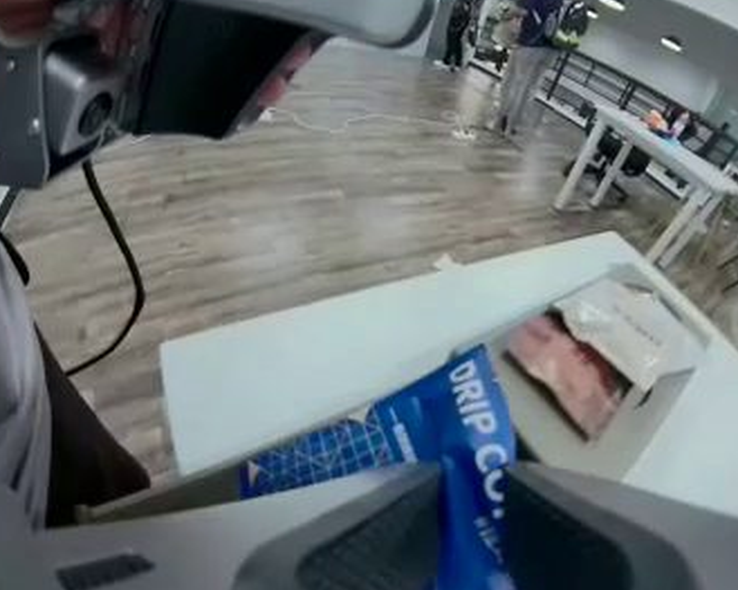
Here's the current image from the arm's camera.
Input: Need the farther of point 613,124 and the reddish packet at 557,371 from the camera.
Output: point 613,124
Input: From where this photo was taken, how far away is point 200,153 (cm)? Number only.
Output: 192.3
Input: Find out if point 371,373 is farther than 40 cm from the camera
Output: No
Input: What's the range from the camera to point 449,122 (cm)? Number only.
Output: 286.0
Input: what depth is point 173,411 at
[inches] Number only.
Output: 8.5
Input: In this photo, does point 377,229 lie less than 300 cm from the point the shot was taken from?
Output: Yes
